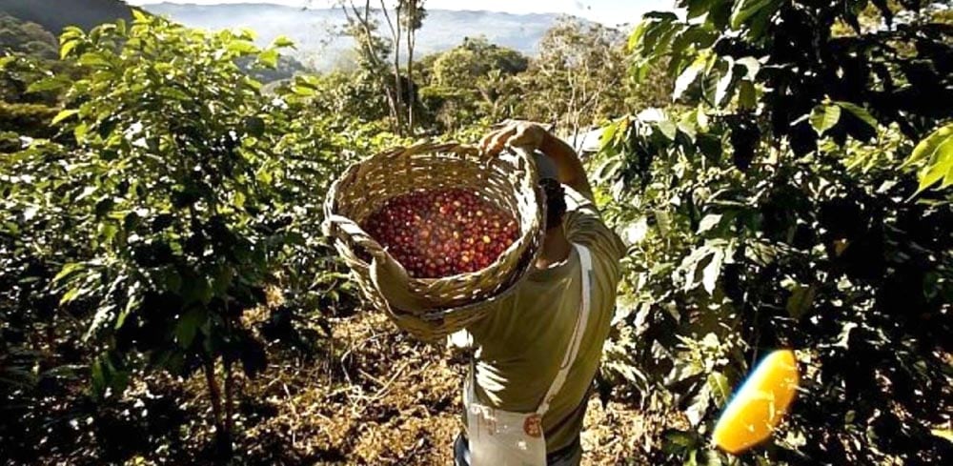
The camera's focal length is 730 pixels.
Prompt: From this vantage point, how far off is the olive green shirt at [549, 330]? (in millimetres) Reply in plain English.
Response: From the lens, the olive green shirt at [549, 330] is about 1543 mm away.

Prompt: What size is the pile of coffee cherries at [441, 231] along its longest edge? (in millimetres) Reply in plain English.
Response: From one end to the other, the pile of coffee cherries at [441, 231] is roughly 366 mm.

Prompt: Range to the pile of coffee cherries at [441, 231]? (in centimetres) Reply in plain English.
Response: From the lens, the pile of coffee cherries at [441, 231] is about 171.5 cm away.

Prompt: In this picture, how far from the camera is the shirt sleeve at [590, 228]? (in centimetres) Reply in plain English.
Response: The depth of the shirt sleeve at [590, 228] is 179.5 cm.

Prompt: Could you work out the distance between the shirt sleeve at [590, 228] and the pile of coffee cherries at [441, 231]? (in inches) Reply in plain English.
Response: The estimated distance from the pile of coffee cherries at [441, 231] to the shirt sleeve at [590, 228] is 14.7 in.

